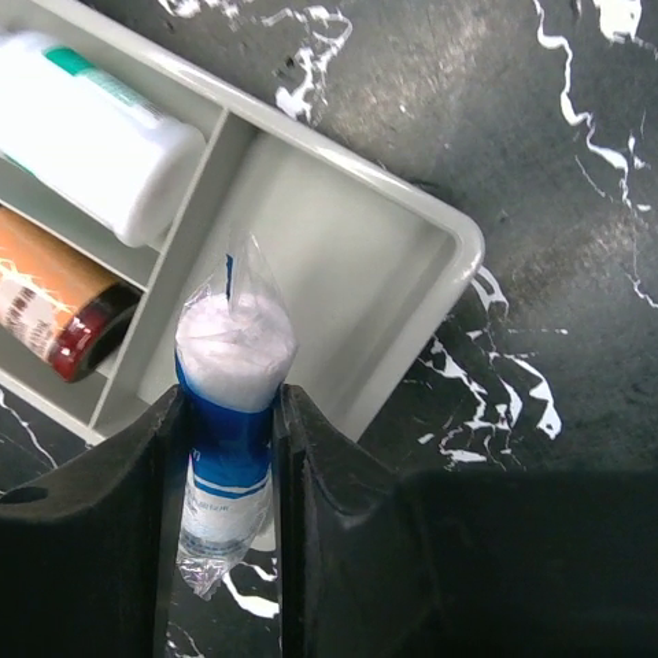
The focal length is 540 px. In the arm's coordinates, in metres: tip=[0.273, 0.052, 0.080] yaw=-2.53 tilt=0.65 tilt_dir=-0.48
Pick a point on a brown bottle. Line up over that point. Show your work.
Brown bottle: pixel (58, 300)
Spot straight below the gripper: (232, 394)
Gap right in the picture ≈ -0.074 m
Gap up in the picture ≈ 0.014 m
Picture right, in the arm's axes = (cos(yaw), sin(yaw)) = (cos(-2.53), sin(-2.53)) = (-0.819, -0.574)
Picture up, in the arm's axes = (-sin(yaw), cos(yaw)) = (0.574, -0.819)
Move = gap right · picture right + gap up · picture up = -0.074 · (-0.819, -0.574) + 0.014 · (0.574, -0.819) = (0.069, 0.031) m
New position = tip + move = (0.273, 0.052) + (0.069, 0.031) = (0.342, 0.083) m
Distance to move = √(0.069² + 0.031²) = 0.076 m
Lined up before the move (within 0.02 m)? 0.076 ≥ 0.02, so no
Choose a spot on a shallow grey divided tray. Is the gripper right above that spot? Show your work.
Shallow grey divided tray: pixel (372, 259)
Spot straight below the gripper: (232, 394)
Gap right in the picture ≈ 0.028 m
Gap up in the picture ≈ 0.028 m
Picture right, in the arm's axes = (cos(yaw), sin(yaw)) = (cos(-2.53), sin(-2.53)) = (-0.819, -0.574)
Picture up, in the arm's axes = (-sin(yaw), cos(yaw)) = (0.574, -0.819)
Move = gap right · picture right + gap up · picture up = 0.028 · (-0.819, -0.574) + 0.028 · (0.574, -0.819) = (-0.007, -0.039) m
New position = tip + move = (0.273, 0.052) + (-0.007, -0.039) = (0.266, 0.013) m
Distance to move = √((-0.007)² + (-0.039)²) = 0.040 m
Lined up (within 0.02 m)? 0.040 ≥ 0.02, so no
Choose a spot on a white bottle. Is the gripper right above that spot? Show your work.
White bottle: pixel (51, 113)
Spot straight below the gripper: (232, 394)
Gap right in the picture ≈ -0.071 m
Gap up in the picture ≈ 0.075 m
Picture right, in the arm's axes = (cos(yaw), sin(yaw)) = (cos(-2.53), sin(-2.53)) = (-0.819, -0.574)
Picture up, in the arm's axes = (-sin(yaw), cos(yaw)) = (0.574, -0.819)
Move = gap right · picture right + gap up · picture up = -0.071 · (-0.819, -0.574) + 0.075 · (0.574, -0.819) = (0.101, -0.021) m
New position = tip + move = (0.273, 0.052) + (0.101, -0.021) = (0.374, 0.031) m
Distance to move = √(0.101² + (-0.021)²) = 0.103 m
Lined up (within 0.02 m)? 0.103 ≥ 0.02, so no
